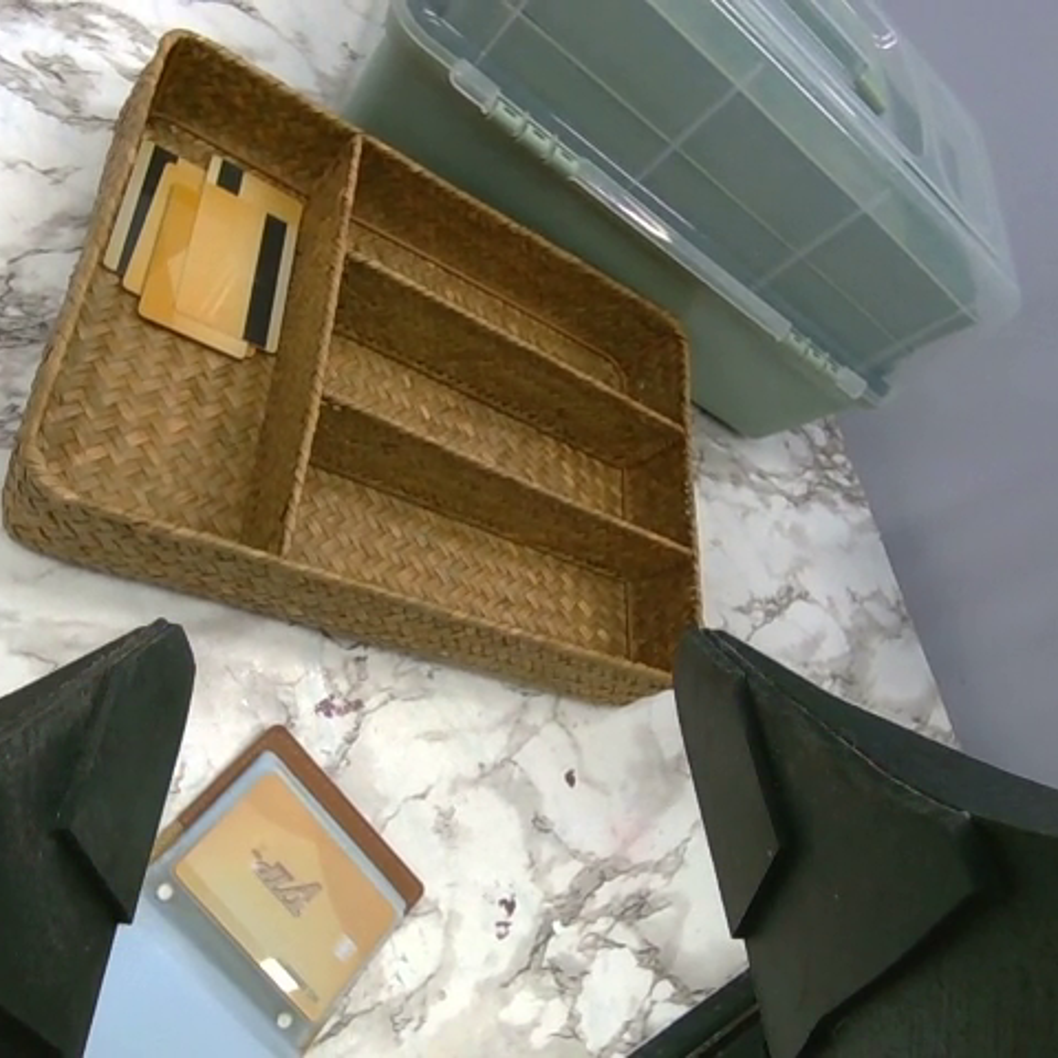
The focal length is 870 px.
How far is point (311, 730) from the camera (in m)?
0.394
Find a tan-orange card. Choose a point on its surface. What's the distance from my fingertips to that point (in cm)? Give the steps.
Where the fingertips would meet: pixel (431, 649), depth: about 14.9 cm
Tan-orange card: pixel (270, 871), depth: about 35.4 cm
Forward = object depth - fingertip depth = 35.4 - 14.9 = 20.5 cm
Right of the fingertips: about -7.6 cm
Down from the fingertips: about 11.8 cm
Straight-line distance = sqrt(forward^2 + right^2 + down^2) = sqrt(20.5^2 + (-7.6)^2 + 11.8^2) = 24.8 cm
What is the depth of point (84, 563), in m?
0.347
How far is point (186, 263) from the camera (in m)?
0.425
